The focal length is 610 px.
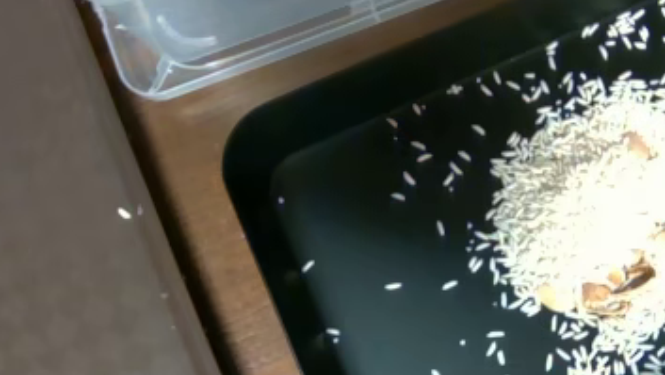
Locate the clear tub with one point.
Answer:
(164, 17)

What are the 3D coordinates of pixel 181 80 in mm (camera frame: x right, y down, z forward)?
(-69, -49, 293)

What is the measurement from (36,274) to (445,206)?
185 mm

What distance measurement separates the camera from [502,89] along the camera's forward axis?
27.1cm

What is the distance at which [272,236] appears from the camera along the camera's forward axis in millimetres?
269

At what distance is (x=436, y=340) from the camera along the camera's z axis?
250 millimetres

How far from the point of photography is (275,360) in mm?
260

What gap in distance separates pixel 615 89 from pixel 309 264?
155mm

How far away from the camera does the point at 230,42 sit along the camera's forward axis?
0.939ft

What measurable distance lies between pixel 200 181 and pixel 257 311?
0.065 m

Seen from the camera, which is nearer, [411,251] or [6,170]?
[411,251]

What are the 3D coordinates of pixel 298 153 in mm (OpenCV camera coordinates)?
(-14, -15, 278)

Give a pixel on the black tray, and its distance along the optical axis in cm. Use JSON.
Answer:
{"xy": [351, 281], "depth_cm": 26.1}

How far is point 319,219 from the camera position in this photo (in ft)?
0.886

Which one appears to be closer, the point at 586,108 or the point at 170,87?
the point at 586,108

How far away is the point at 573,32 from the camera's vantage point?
27.2 centimetres

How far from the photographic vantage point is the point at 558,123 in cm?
26.3

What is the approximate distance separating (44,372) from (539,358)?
0.213 meters

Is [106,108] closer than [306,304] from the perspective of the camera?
No
